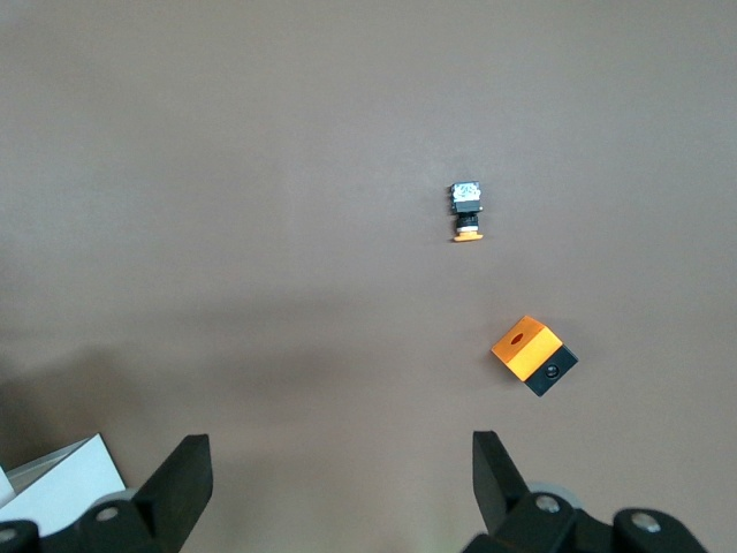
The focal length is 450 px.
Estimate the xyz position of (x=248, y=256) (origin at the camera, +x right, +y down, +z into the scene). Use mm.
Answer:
(-172, -31, 625)

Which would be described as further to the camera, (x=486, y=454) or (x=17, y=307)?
(x=17, y=307)

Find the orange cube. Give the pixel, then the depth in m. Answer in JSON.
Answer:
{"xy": [532, 353], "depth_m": 0.567}

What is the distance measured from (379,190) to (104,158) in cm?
38.2

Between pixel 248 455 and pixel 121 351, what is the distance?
23.9 cm

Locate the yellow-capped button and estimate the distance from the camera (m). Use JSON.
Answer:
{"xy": [468, 213], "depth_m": 0.596}

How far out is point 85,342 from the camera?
2.093 feet

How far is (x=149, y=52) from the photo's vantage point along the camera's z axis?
0.592 m

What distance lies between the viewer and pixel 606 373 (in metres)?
0.650

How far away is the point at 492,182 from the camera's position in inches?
24.24

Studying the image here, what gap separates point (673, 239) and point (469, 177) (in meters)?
0.305

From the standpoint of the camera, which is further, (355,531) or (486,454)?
(355,531)

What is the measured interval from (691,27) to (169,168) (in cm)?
73.1

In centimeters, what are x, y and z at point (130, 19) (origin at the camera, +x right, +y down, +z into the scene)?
(-32.0, -34.5, 58.7)

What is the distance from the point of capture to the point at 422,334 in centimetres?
64.1

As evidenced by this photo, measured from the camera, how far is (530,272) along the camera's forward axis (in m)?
0.631

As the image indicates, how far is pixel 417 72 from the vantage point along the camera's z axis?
59.7 centimetres

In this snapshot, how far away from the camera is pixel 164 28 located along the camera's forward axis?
588 mm

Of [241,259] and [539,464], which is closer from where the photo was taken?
[241,259]
